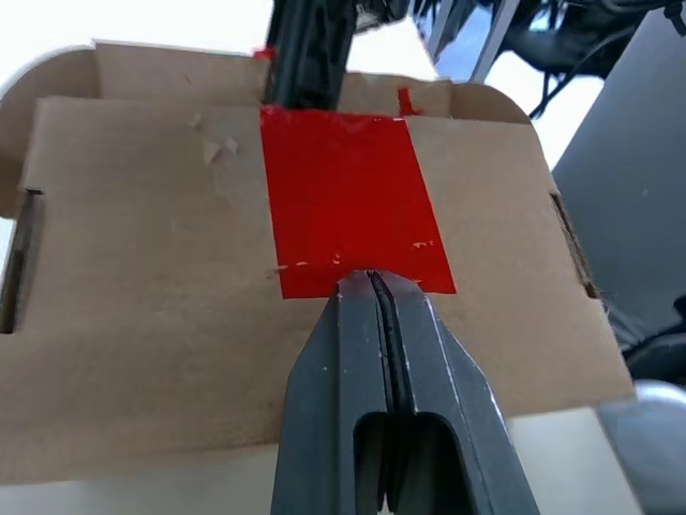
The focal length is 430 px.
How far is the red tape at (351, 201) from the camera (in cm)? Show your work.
Actual size ≈ 4.7 cm
Endpoints: (271, 212), (428, 192)
Size in pixels = sqrt((428 - 271)^2 + (212 - 192)^2) = 158 px
Distance from the camera = focal length * actual size / size in pixels = 430 * 4.7 / 158 = 12.8 cm
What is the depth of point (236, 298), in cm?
10.1
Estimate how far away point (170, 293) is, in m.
0.099
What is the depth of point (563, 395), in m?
0.109
